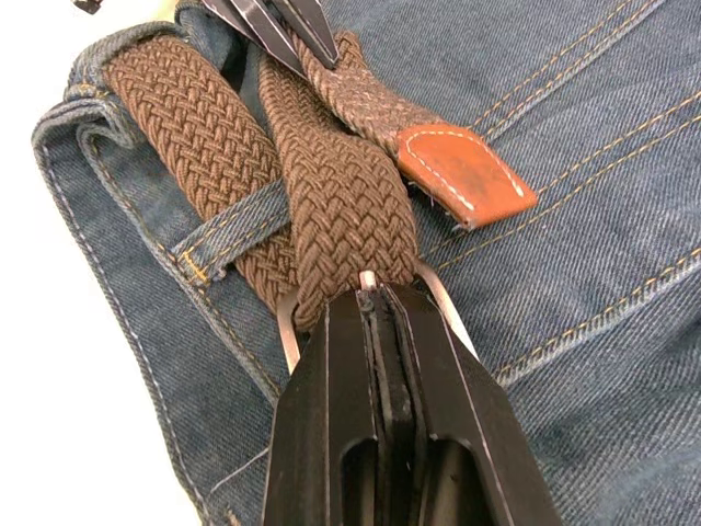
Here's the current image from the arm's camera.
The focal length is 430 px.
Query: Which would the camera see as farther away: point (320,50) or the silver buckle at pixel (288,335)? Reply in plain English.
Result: Point (320,50) is further.
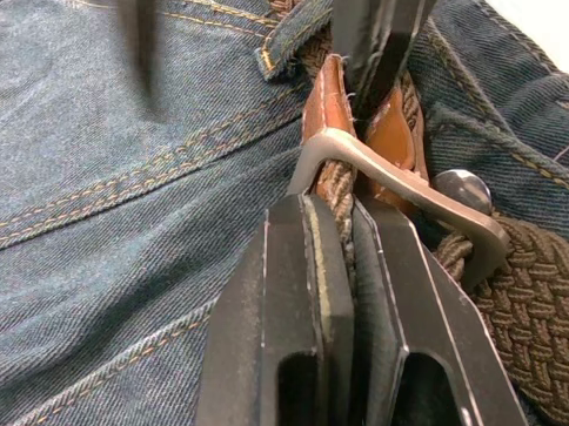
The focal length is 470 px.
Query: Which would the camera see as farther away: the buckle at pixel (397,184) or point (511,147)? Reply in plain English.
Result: Point (511,147) is further.
